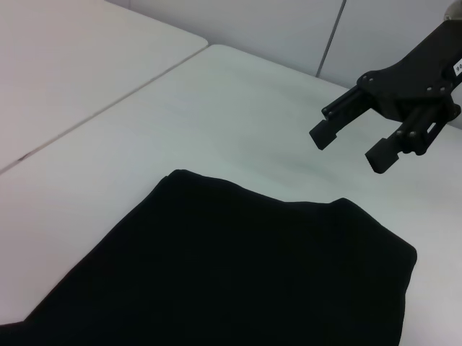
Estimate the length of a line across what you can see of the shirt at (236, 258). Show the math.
Real size ~ 30.5 cm
Opposite edges: (83, 258), (416, 258)
Apparent size = 416 - 83 = 333 px
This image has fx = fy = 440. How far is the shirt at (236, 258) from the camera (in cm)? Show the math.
Depth = focal length * real size / apparent size = 440 * 30.5 / 333 = 40.3 cm
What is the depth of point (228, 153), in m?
0.523
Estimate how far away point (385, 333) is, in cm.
35.0
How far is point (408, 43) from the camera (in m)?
0.725
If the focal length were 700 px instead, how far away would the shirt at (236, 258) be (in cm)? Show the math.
Depth = focal length * real size / apparent size = 700 * 30.5 / 333 = 64.1 cm
